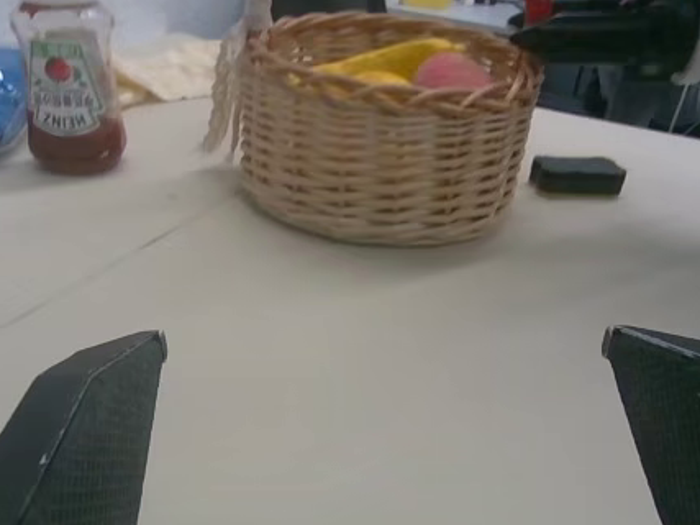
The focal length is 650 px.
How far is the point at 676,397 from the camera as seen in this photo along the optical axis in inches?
3.34

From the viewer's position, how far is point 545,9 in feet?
1.398

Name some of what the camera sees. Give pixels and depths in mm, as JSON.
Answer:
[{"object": "basket", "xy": [382, 138], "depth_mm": 370}]

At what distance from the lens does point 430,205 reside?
1.285 feet

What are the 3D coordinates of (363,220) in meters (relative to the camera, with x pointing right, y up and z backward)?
(0.007, 0.025, -0.394)

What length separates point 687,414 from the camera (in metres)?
0.082

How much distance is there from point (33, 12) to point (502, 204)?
33.9 cm

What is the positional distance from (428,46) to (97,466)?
45.1 cm

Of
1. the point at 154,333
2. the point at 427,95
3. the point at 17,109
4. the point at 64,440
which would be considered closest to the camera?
the point at 64,440

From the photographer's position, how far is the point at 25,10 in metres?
0.431

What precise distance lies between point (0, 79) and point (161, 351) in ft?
1.737

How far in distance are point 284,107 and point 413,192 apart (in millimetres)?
91

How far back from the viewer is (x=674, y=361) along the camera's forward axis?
86 millimetres

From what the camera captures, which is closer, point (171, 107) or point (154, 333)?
point (154, 333)

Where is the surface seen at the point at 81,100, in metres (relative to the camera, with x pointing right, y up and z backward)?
(-0.192, 0.115, -0.455)

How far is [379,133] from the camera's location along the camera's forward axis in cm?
37.0

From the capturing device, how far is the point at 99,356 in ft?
0.266

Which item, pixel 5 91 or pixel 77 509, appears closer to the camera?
pixel 77 509
